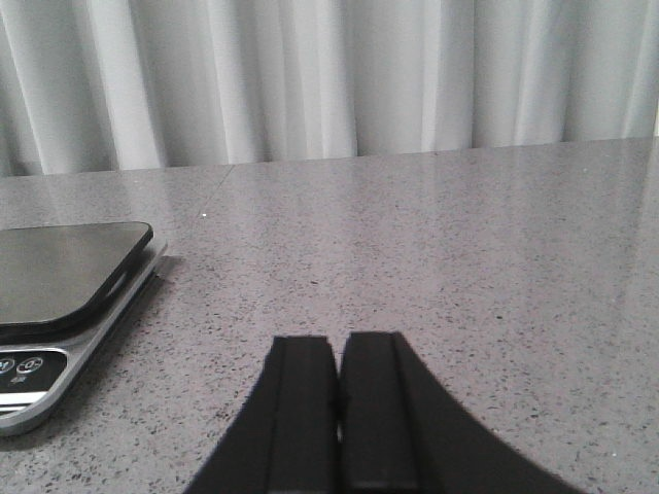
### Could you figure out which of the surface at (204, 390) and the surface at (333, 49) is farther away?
Probably the surface at (333, 49).

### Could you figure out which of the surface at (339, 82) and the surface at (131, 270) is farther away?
Probably the surface at (339, 82).

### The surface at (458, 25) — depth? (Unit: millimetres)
The camera is 638 millimeters from the surface at (458, 25).

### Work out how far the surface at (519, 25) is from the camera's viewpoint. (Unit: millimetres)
The camera is 647 millimeters from the surface at (519, 25).

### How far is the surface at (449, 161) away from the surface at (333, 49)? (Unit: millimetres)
Looks like 204 millimeters.

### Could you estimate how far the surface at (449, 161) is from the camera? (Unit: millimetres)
Approximately 640 millimeters.

